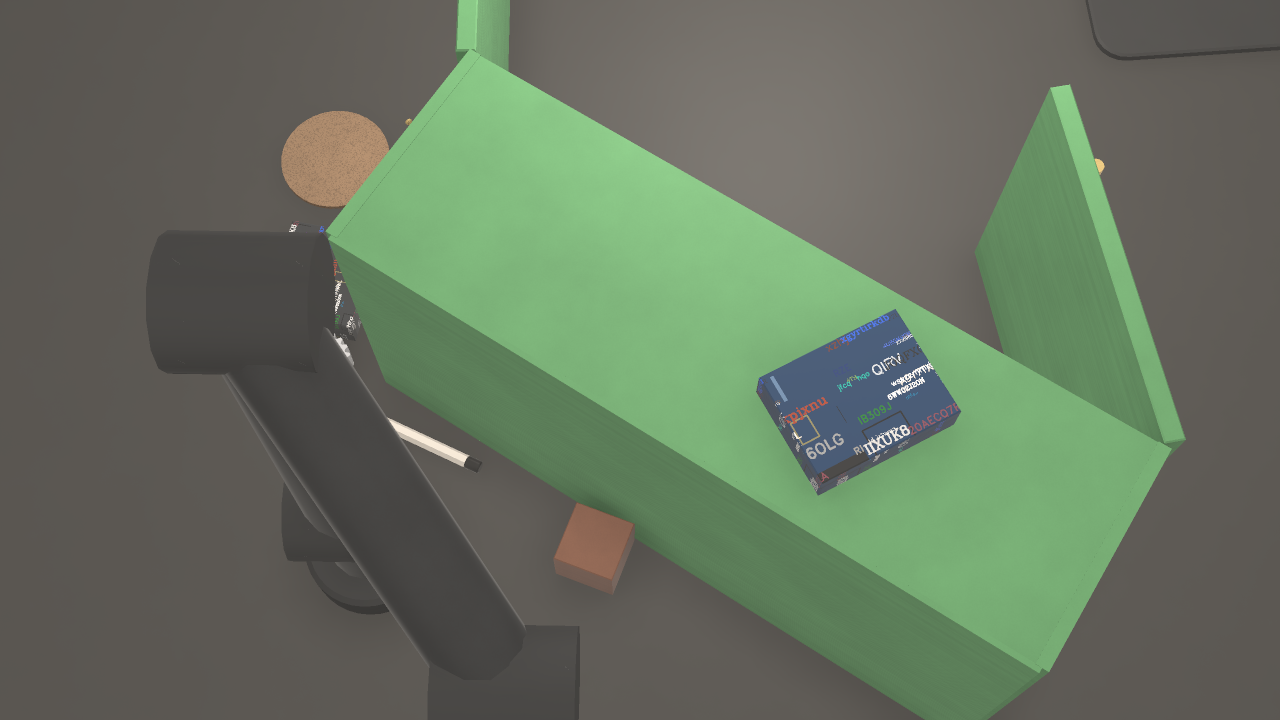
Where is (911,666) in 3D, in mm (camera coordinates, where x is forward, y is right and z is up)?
(1098, 184, -208)

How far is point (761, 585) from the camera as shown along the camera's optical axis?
3.767 feet

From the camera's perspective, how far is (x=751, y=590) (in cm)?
117.7

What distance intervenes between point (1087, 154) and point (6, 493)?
0.847 metres

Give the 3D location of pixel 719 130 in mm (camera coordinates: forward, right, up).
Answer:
(1380, 68, 196)

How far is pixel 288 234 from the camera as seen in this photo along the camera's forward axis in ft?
2.683

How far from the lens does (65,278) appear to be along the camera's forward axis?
1.327 metres

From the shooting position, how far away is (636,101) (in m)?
1.390

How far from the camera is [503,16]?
4.416ft

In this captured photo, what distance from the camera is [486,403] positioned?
1167 mm

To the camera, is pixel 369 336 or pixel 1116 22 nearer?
pixel 369 336

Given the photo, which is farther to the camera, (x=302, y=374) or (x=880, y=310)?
(x=880, y=310)

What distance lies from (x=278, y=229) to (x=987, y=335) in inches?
23.21

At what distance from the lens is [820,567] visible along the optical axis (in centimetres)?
102.7

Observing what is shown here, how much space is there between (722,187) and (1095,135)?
323 millimetres

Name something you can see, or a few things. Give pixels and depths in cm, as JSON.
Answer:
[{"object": "pencil", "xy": [437, 447], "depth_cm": 126.6}, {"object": "cube", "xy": [594, 548], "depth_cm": 119.9}]

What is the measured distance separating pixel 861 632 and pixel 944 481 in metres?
0.159

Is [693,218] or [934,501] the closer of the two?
[934,501]
